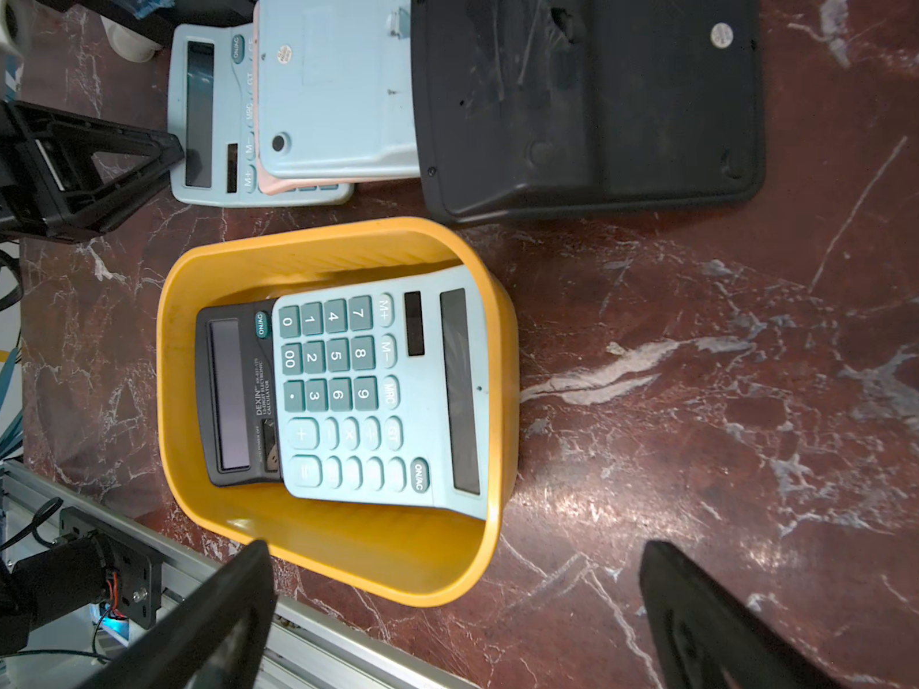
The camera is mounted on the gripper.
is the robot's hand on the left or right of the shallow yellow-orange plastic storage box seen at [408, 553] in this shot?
right

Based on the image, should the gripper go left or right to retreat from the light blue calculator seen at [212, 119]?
right

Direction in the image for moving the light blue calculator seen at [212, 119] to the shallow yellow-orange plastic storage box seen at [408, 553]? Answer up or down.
down

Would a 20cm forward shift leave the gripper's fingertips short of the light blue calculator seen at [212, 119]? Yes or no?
yes

